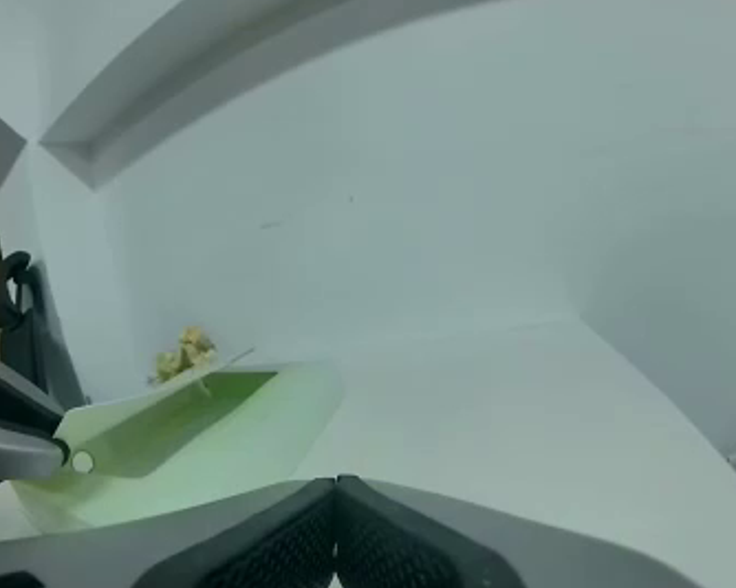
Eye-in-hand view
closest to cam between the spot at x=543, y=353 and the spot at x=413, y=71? spot at x=543, y=353
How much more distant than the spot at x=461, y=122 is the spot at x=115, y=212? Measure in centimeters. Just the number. 24.7
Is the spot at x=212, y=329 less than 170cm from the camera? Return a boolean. True
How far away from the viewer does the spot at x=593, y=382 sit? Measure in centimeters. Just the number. 32.9
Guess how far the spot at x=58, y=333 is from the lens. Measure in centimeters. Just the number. 65.3
